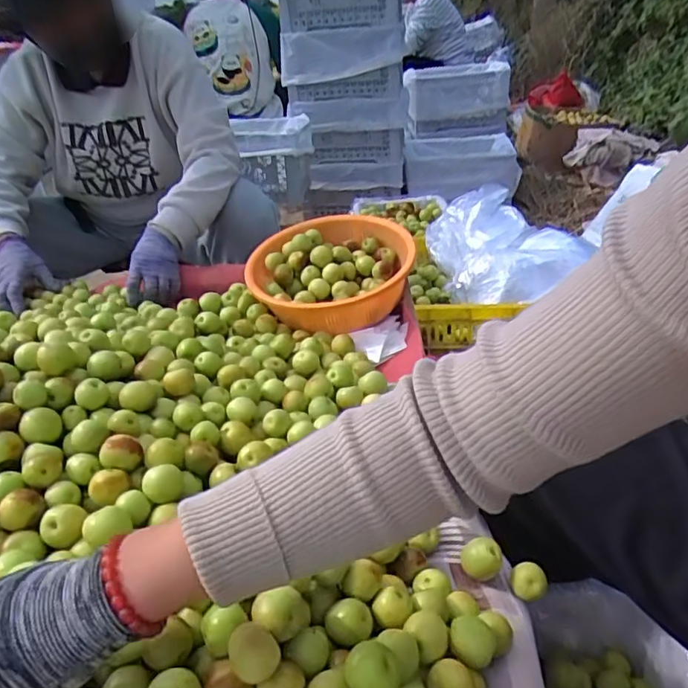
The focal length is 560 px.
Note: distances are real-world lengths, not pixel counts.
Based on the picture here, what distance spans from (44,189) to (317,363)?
1093 millimetres

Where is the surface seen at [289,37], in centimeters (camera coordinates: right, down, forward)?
(-17.8, -100.3, 184.0)

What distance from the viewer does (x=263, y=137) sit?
6.070ft

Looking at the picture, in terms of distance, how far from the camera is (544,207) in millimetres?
2236

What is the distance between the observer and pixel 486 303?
1109 mm

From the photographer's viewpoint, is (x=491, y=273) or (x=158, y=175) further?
(x=158, y=175)

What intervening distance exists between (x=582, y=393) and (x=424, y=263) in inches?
42.12

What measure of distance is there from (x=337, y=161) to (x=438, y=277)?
1086 millimetres

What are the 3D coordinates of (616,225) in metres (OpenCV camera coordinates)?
(0.122, -0.053, 0.252)

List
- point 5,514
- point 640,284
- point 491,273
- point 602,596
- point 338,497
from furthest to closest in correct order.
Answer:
1. point 491,273
2. point 602,596
3. point 5,514
4. point 338,497
5. point 640,284

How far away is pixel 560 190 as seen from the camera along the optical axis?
2.318 m

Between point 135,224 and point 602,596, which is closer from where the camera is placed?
point 602,596

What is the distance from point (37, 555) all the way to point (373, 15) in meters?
1.728

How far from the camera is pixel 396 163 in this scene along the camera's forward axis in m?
2.282

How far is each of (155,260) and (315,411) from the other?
55.8 cm

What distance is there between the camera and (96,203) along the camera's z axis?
55.27 inches

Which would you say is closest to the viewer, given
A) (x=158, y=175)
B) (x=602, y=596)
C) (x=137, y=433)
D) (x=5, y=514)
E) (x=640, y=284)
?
(x=640, y=284)

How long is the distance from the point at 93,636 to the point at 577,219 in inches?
82.35

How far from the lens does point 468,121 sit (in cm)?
244.3

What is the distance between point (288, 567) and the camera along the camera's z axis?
0.318 metres

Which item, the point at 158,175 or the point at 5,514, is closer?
the point at 5,514

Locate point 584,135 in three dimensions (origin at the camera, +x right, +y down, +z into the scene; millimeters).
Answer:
(1078, -931, 2513)

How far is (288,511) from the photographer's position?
312 mm
